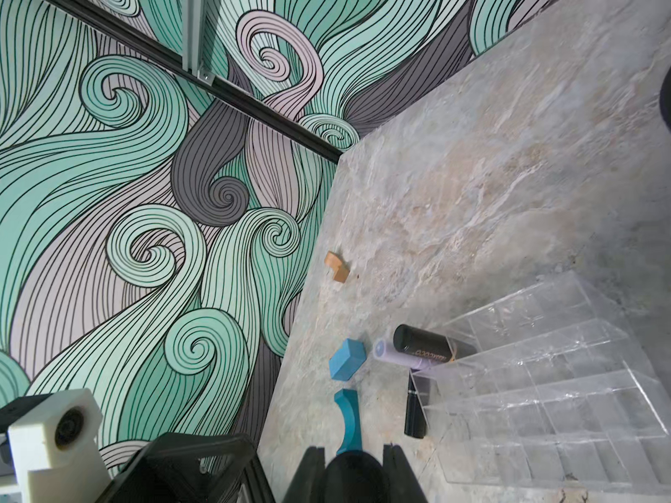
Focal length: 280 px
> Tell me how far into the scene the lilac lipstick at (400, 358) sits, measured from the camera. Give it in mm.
roughly 250 mm
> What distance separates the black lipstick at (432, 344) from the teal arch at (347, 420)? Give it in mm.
roughly 198 mm
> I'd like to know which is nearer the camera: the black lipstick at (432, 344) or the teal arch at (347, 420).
the black lipstick
